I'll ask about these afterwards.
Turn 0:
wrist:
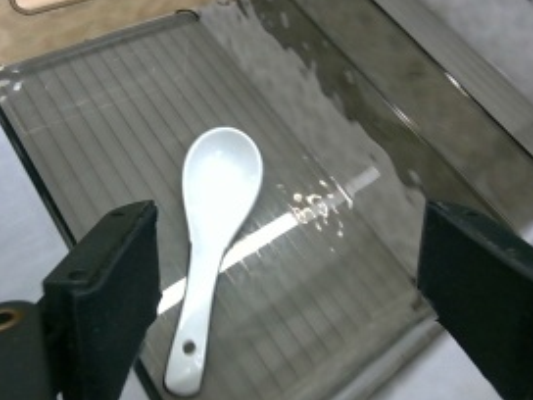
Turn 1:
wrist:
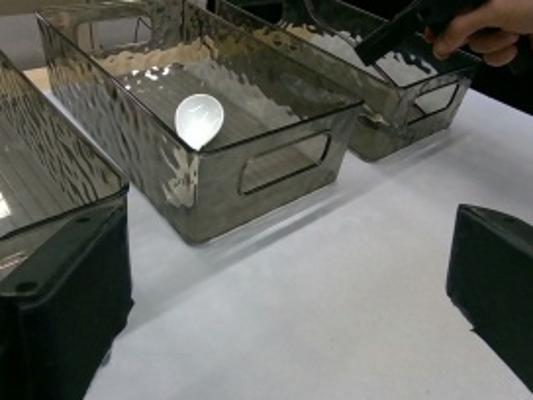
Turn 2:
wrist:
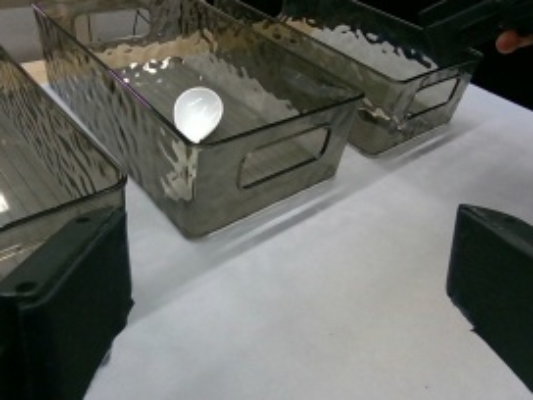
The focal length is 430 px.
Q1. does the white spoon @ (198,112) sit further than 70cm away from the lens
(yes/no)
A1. no

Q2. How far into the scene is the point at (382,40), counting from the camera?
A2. roughly 50.6cm

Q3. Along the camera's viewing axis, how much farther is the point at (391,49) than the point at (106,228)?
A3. roughly 42.6cm

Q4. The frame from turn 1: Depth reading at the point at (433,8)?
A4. roughly 34.9cm

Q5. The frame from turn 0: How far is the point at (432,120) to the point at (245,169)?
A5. roughly 10.7cm

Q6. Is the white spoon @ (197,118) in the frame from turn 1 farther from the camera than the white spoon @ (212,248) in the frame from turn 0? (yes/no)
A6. yes

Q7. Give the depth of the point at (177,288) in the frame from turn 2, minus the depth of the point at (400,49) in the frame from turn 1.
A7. -24.2cm

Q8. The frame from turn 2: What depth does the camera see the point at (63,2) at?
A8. roughly 37.8cm

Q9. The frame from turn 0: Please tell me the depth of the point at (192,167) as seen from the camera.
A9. roughly 22.7cm

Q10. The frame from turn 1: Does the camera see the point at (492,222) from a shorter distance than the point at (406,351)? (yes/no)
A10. yes

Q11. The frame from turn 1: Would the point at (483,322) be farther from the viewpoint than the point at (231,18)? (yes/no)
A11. no

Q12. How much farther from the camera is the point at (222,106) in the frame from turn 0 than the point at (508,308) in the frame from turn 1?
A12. 19.3cm

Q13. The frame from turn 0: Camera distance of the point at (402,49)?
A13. roughly 23.3cm

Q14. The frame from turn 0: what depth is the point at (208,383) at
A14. roughly 19.6cm

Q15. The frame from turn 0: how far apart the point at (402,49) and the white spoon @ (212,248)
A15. roughly 14.8cm

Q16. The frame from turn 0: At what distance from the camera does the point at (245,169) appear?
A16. roughly 23.2cm

